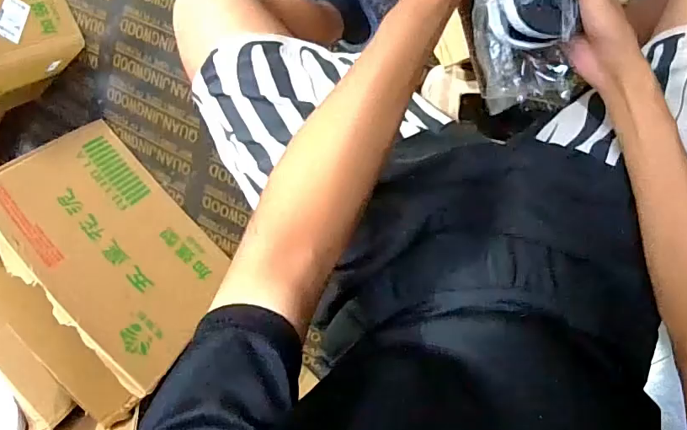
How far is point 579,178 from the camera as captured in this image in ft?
1.498

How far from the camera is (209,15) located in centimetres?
49.1

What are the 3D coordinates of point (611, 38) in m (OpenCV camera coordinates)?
(0.208, -0.137, 0.352)

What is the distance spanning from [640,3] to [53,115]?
56.30 inches

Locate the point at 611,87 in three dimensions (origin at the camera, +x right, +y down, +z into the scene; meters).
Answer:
(0.216, -0.102, 0.371)

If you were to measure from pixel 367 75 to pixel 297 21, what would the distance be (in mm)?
294

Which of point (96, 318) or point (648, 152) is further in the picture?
point (96, 318)

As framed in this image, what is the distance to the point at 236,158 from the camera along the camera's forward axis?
52.4 cm

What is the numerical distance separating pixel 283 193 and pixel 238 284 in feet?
0.233

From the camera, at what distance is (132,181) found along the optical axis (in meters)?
1.212

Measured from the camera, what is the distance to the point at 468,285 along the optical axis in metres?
0.466

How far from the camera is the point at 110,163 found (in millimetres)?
1190

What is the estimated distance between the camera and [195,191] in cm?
124.3

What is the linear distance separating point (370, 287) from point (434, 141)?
0.159 m

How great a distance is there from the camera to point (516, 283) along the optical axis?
17.98 inches

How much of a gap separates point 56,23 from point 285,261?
3.651 feet

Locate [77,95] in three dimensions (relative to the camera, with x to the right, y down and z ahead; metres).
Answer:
(-0.723, -0.295, 1.236)

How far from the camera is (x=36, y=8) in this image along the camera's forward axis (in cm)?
104.3

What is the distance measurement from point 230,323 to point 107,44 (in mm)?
1100
